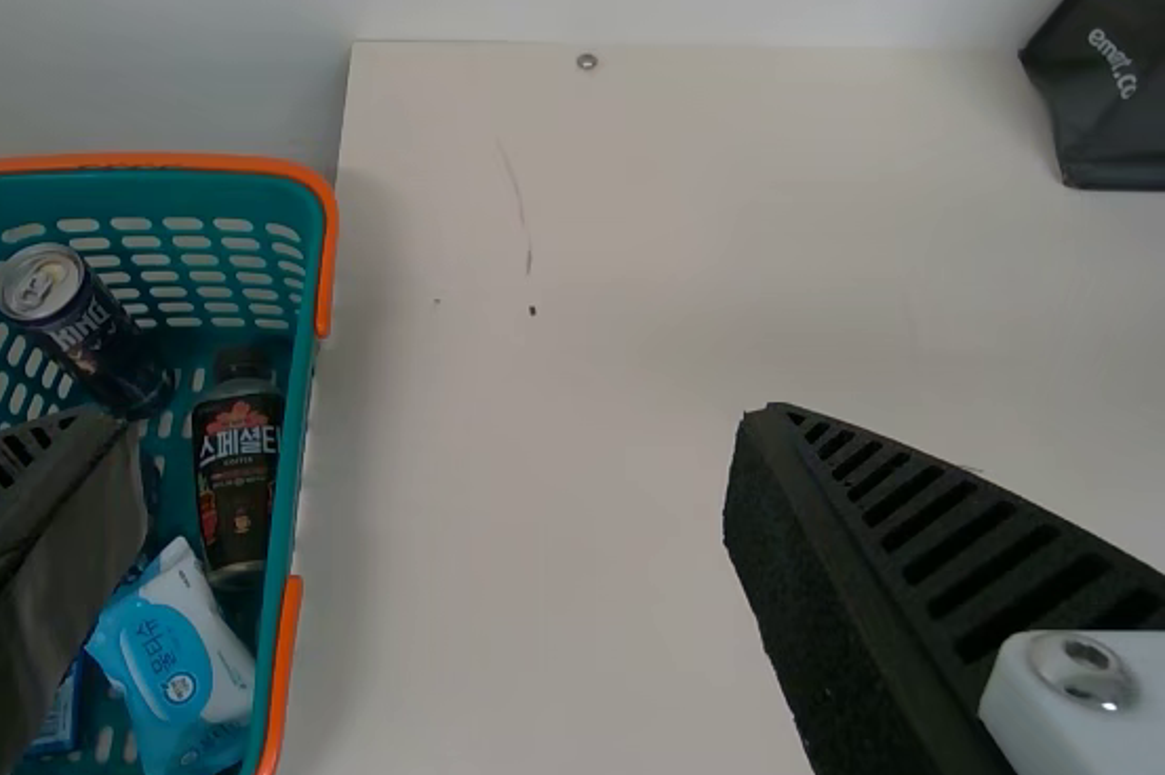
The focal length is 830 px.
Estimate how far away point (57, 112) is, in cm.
65.5
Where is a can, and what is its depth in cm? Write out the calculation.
Pixel: (49, 293)
Opposite edges: (59, 359), (117, 301)
Size in pixels = √((117 − 59)² + (359 − 301)²) = 82 px
Physical size ≈ 5.0 cm
Depth = focal length × physical size / size in pixels = 830 × 5.0 / 82 = 50.6 cm
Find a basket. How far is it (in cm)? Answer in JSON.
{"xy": [211, 243], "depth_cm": 54.4}
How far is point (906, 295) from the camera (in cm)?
50.5
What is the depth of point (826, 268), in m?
0.51
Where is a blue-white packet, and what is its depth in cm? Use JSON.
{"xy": [165, 647], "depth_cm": 48.9}
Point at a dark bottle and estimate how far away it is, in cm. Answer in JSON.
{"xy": [241, 415], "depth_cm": 54.1}
